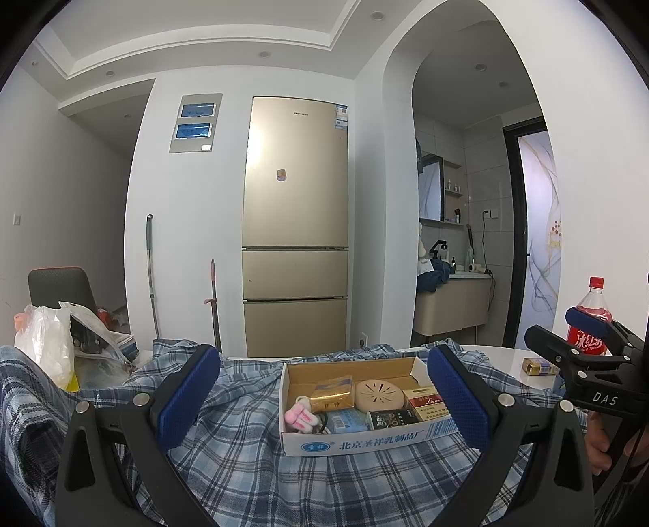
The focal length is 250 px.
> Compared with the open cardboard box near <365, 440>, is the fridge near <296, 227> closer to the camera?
No.
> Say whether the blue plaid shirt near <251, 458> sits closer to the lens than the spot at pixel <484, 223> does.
Yes.
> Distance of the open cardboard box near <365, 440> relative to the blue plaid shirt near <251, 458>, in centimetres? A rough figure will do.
Approximately 13cm.
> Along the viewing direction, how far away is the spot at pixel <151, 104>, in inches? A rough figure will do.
Approximately 49in.
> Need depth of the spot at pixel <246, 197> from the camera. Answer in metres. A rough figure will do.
Approximately 1.09m.
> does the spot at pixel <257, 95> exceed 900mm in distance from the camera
Yes.
